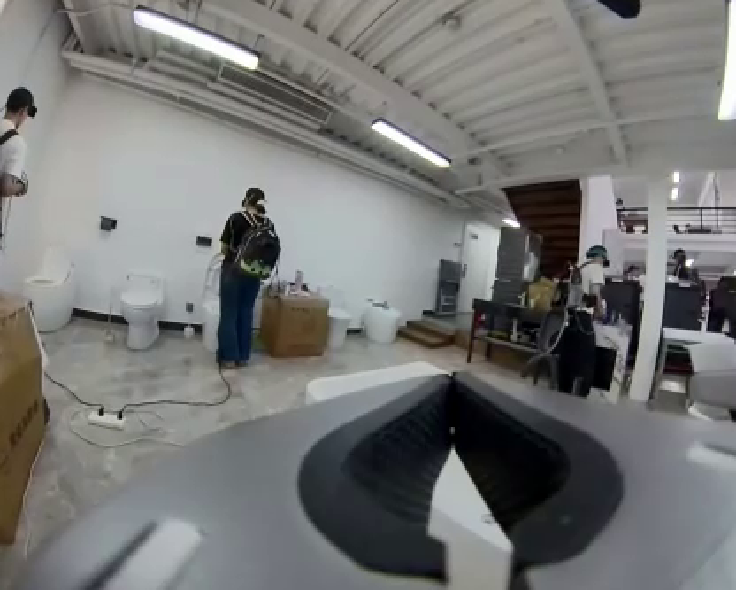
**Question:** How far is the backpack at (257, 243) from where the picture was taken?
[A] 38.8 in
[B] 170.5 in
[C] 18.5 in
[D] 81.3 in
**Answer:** D

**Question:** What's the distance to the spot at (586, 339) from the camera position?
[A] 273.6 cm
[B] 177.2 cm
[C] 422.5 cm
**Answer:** B

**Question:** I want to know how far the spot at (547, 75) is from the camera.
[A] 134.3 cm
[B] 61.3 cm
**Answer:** A

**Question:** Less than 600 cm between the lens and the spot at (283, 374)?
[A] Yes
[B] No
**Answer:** A

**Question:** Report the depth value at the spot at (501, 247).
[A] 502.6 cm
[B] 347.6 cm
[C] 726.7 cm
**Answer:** B

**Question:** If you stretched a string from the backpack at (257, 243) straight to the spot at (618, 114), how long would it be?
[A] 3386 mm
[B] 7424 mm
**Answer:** A

